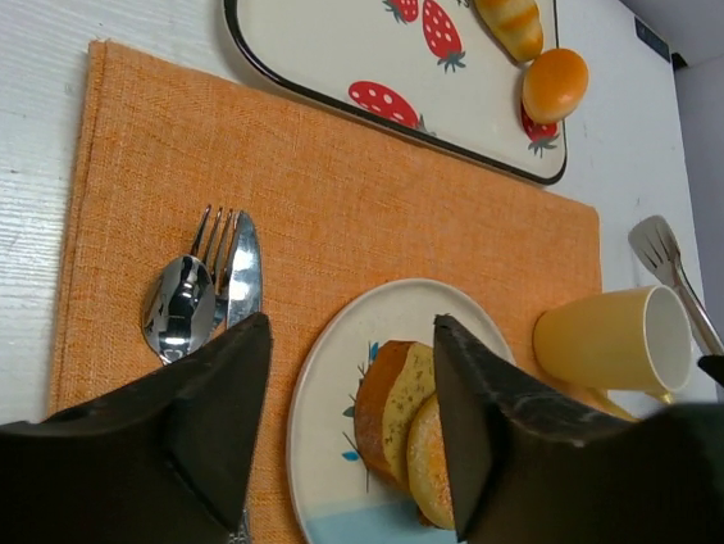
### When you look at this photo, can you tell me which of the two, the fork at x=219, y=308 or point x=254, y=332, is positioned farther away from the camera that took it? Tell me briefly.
The fork at x=219, y=308 is deeper.

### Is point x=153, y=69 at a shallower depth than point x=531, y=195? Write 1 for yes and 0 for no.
1

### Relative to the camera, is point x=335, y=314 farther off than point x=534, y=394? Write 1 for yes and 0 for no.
1

